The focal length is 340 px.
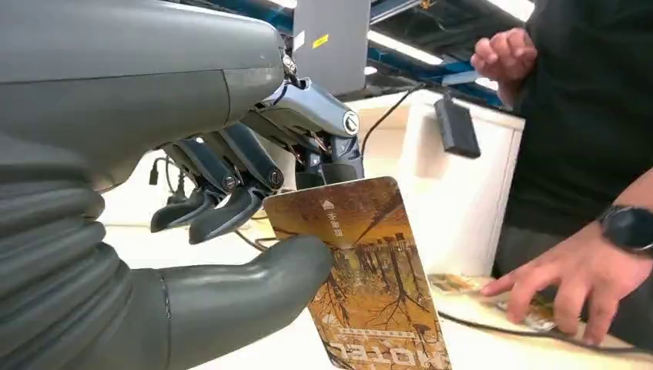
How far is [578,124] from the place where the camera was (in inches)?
16.38

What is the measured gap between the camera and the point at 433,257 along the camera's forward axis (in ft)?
1.410

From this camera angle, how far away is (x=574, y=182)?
16.67 inches

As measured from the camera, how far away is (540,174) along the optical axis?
1.498ft

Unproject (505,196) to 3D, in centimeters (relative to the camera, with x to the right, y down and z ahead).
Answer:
(25.6, 1.3, 47.2)

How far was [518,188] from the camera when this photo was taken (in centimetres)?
48.0

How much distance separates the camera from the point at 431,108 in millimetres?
394

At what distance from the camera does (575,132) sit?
41.8cm

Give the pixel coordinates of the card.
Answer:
(361, 274)

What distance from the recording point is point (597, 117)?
40.3cm
